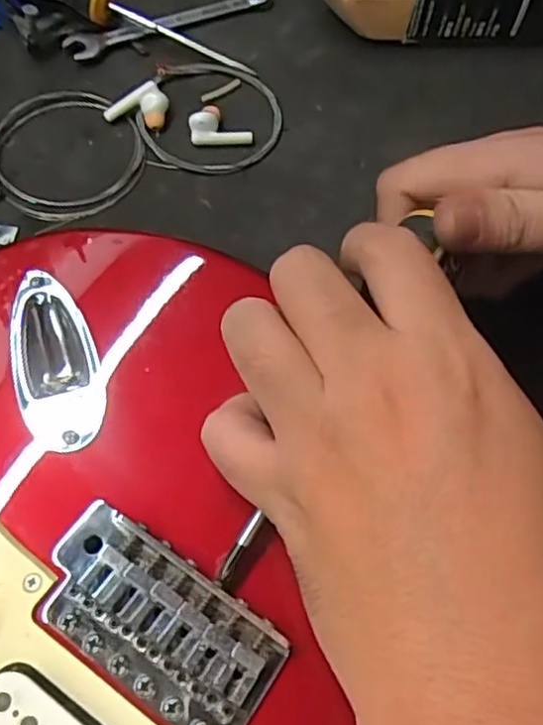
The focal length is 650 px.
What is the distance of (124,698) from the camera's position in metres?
0.201

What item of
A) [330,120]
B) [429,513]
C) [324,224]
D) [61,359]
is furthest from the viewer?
[330,120]

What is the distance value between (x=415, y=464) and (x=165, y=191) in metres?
0.239

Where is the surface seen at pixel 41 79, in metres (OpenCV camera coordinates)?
(-0.134, -0.165, 0.384)

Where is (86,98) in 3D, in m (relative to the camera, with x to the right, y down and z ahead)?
(-0.107, -0.152, 0.379)

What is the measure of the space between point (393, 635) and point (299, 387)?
0.234ft

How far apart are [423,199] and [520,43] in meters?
0.223

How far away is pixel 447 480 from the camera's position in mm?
171

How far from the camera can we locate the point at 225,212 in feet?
1.145

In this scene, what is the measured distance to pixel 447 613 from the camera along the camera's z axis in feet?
0.536

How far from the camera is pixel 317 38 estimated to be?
0.408m

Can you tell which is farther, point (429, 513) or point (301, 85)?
point (301, 85)

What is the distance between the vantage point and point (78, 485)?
0.759 feet

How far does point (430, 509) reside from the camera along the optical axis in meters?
0.170

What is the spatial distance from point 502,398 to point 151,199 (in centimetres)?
23.6

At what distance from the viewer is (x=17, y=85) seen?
0.379 meters

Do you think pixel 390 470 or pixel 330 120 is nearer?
pixel 390 470

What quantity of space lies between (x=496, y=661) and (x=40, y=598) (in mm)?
142

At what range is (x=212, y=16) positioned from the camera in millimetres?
417

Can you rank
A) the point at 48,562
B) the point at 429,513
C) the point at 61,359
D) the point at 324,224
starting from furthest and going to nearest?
the point at 324,224 > the point at 61,359 > the point at 48,562 > the point at 429,513

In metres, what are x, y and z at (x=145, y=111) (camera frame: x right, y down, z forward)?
(-0.071, -0.142, 0.371)

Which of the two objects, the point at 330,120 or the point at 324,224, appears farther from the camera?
the point at 330,120

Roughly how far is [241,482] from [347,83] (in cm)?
28.7
